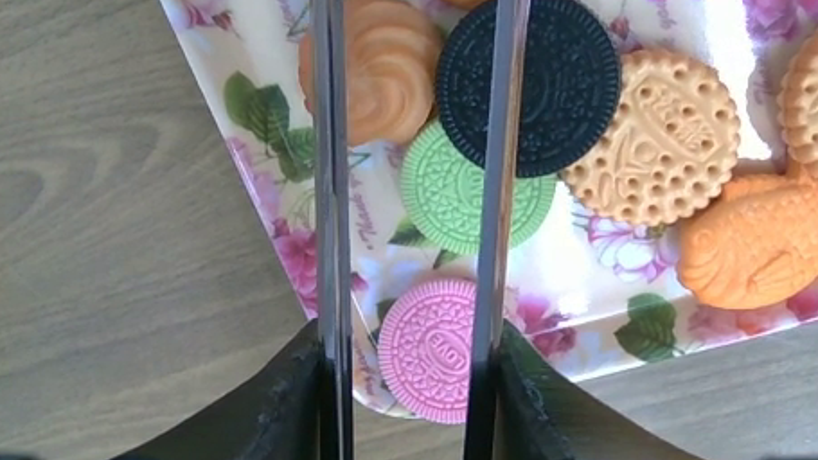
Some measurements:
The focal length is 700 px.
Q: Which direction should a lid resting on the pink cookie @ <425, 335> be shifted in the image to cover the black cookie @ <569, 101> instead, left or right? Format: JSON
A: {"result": "right"}
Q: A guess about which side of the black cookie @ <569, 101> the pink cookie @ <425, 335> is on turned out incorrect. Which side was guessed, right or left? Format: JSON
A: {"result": "right"}
